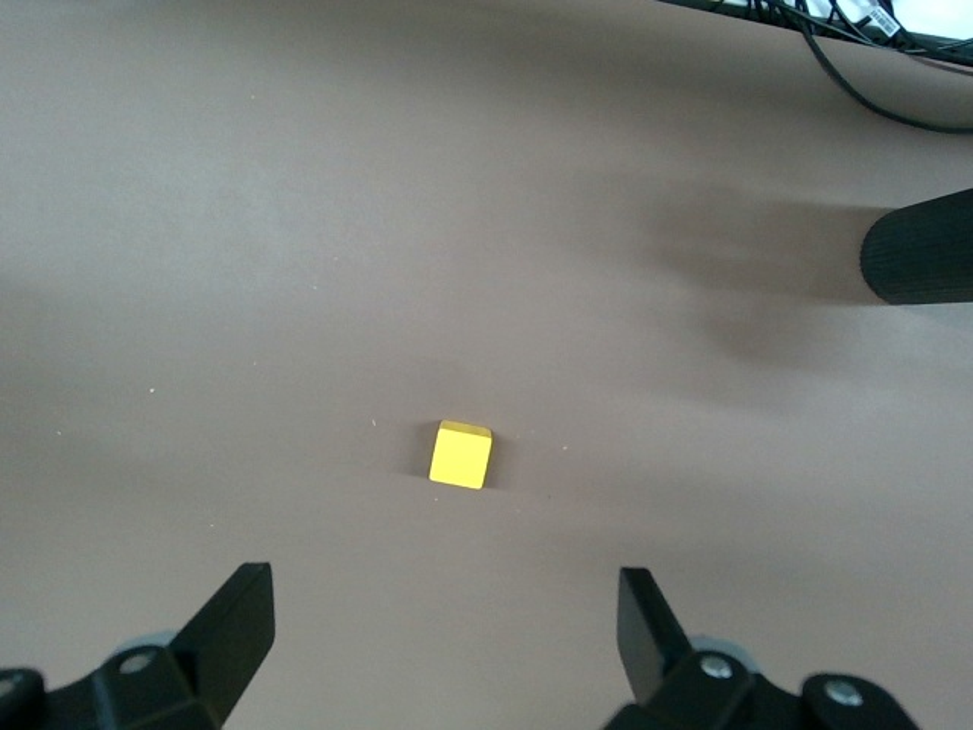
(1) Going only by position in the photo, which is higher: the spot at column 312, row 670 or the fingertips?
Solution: the fingertips
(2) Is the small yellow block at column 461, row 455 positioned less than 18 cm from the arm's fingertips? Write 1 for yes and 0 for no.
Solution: 0
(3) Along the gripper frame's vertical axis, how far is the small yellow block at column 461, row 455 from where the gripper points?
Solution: down by 6.4 cm
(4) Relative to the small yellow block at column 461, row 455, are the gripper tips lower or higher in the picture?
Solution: lower
